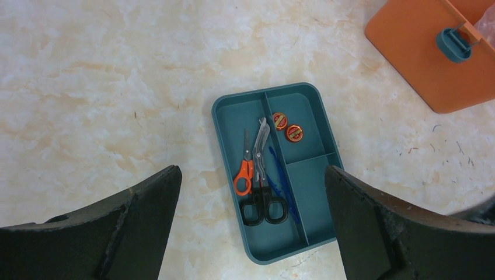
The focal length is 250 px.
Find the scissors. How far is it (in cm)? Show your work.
Pixel: (244, 174)
Opposite edges: (240, 194), (249, 140)
Size in the image = √((249 − 240)² + (194 − 140)²) = 55 px
Actual size ≈ 7.5 cm
Distance from the camera = focal length × actual size / size in the image = 250 × 7.5 / 55 = 34.1 cm
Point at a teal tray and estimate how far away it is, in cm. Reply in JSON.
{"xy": [274, 241], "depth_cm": 32.6}
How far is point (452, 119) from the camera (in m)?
0.434
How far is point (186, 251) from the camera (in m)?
0.306
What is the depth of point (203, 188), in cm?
32.6
